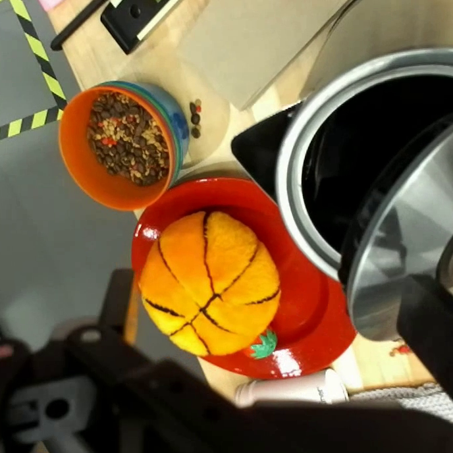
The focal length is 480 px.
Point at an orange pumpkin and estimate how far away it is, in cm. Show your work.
Location: (208, 277)
Edges: (159, 238), (262, 331)
Apparent span = √((262 - 159)² + (331 - 238)²) = 139 px
True span ≈ 13.5 cm
Distance from the camera = focal length · true span / apparent span = 480 · 13.5 / 139 = 46.6 cm
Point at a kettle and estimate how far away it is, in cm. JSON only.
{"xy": [442, 72], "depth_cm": 18.0}
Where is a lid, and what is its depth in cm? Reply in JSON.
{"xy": [445, 205], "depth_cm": 15.7}
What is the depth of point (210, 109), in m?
0.463
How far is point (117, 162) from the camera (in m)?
0.496
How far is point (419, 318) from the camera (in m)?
0.148
